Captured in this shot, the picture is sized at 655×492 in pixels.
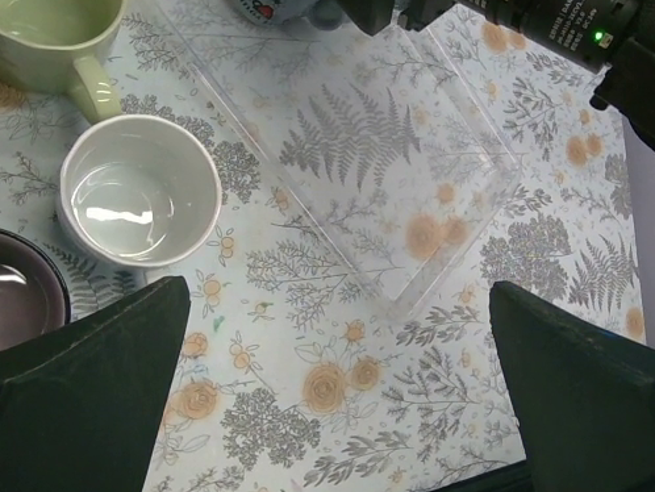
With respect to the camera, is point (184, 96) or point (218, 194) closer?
point (218, 194)

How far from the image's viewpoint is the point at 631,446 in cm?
7.7

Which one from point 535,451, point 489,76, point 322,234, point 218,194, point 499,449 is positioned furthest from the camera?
point 489,76

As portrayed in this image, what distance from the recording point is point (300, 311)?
0.43 meters

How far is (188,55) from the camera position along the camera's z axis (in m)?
0.40

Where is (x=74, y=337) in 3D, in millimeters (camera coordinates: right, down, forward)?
(-48, 17, 99)

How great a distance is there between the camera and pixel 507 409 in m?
0.54

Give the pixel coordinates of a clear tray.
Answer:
(379, 159)

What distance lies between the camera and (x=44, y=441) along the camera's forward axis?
0.08 metres

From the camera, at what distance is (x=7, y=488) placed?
0.07 meters

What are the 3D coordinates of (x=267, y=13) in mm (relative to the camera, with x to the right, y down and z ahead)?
(-49, -189, 413)

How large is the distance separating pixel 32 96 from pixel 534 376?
14.21 inches

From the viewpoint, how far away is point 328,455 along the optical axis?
431 mm

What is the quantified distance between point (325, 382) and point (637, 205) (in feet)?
1.79

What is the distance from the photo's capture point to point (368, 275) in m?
0.47

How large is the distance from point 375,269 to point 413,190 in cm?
9.0

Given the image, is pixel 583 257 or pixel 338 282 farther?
pixel 583 257

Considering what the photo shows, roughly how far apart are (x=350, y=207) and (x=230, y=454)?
8.82 inches
